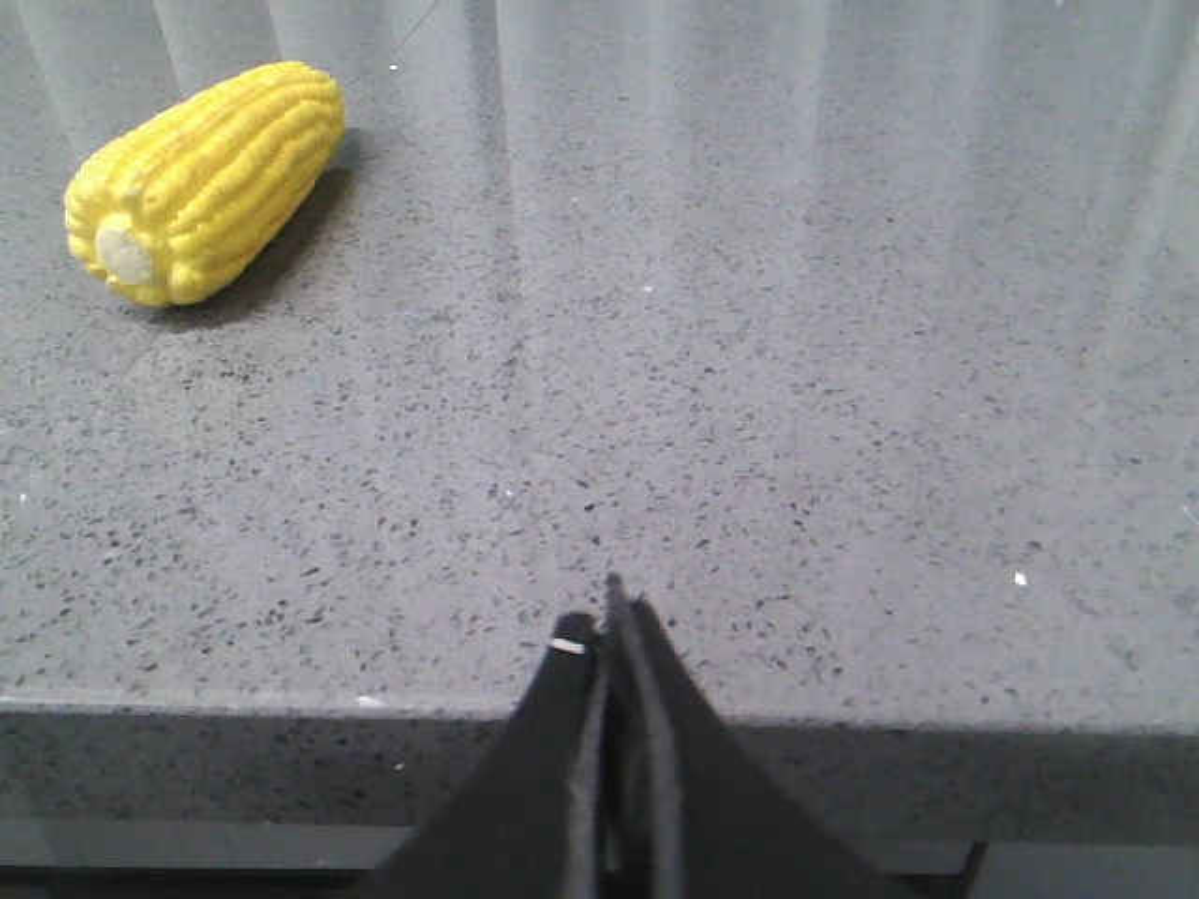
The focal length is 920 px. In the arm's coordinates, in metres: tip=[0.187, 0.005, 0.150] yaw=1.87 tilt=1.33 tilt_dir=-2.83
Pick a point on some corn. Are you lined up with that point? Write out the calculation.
Corn: pixel (173, 206)
Spot straight below the gripper: (633, 882)
Error right in the image ≈ -0.123 m
Error up in the image ≈ 0.177 m
Image right, in the arm's axes = (cos(yaw), sin(yaw)) = (cos(1.87), sin(1.87)) = (-0.295, 0.956)
Image up, in the arm's axes = (-sin(yaw), cos(yaw)) = (-0.956, -0.295)
Move = error right · image right + error up · image up = -0.123 · (-0.295, 0.956) + 0.177 · (-0.956, -0.295) = (-0.133, -0.170) m
Goal = tip + move = (0.187, 0.005) + (-0.133, -0.170) = (0.054, -0.165) m
Length of the move = √((-0.133)² + (-0.170)²) = 0.216 m
Lined up (within 0.02 m)? 0.216 ≥ 0.02, so no
